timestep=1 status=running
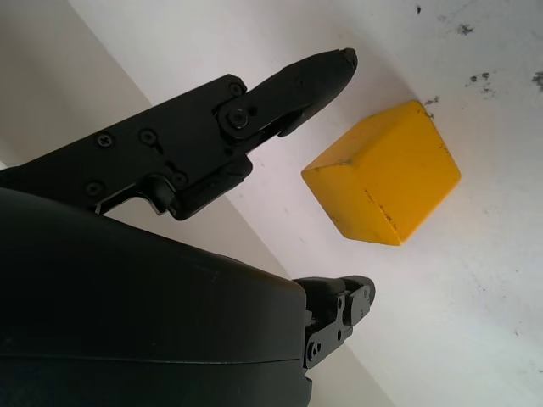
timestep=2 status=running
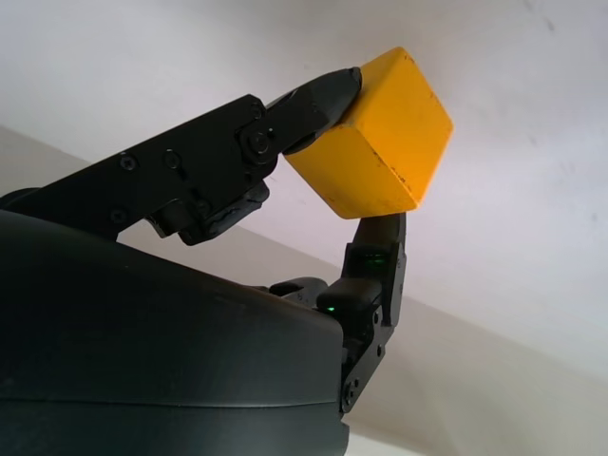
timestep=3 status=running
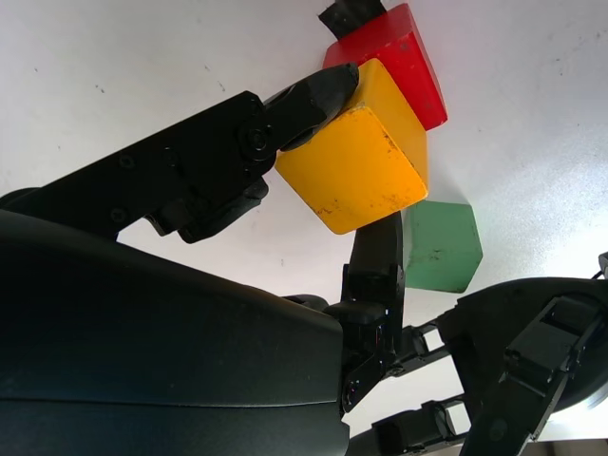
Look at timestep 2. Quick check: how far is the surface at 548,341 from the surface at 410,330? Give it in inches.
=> Approximately 10.3 in
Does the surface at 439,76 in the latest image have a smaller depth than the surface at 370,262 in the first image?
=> Yes
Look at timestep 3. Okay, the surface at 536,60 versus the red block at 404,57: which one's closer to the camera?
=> The red block at 404,57
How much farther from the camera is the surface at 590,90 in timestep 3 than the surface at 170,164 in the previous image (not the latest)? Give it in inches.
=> 5.2 in
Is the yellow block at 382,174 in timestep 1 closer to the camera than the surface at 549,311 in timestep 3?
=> Yes
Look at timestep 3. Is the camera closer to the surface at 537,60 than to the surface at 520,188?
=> Yes
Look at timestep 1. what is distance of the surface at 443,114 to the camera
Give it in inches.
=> Approximately 5.8 in
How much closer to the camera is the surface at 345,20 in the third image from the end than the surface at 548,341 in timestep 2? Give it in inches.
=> 12.9 in
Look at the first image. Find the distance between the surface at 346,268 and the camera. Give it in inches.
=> Approximately 14.4 in
